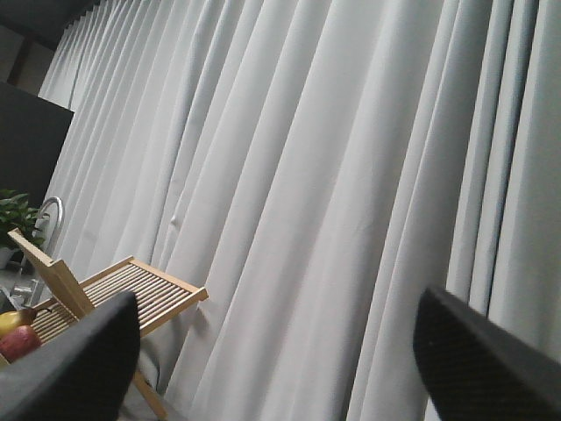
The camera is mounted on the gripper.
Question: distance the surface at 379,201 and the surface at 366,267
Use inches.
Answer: 4.6

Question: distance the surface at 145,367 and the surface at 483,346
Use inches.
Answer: 45.1

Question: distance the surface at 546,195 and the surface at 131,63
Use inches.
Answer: 73.9

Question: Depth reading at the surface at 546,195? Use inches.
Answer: 21.8

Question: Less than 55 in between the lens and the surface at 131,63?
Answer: no

